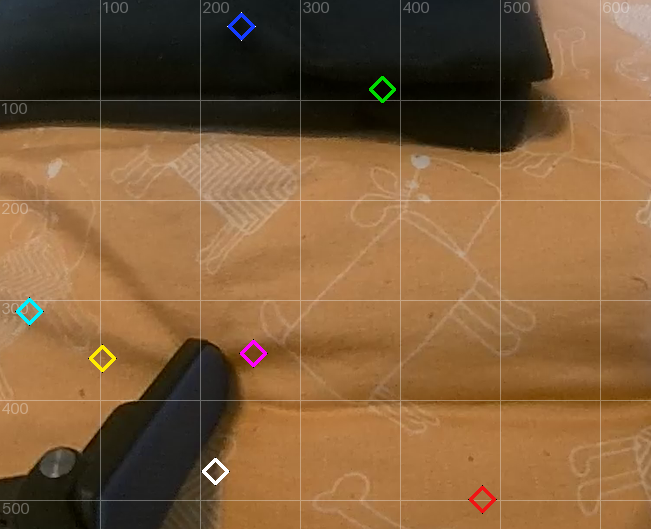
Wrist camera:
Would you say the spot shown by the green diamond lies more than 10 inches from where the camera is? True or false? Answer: false
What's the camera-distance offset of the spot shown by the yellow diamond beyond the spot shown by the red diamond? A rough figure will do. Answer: The spot shown by the yellow diamond is farther by 1 inch.
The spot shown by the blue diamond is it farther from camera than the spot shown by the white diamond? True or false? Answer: true
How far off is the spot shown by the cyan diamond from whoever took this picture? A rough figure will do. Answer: It's about 5 inches away.
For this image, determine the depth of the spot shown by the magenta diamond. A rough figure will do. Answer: 4 inches.
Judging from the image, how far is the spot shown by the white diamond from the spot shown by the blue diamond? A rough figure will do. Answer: approx 4 inches
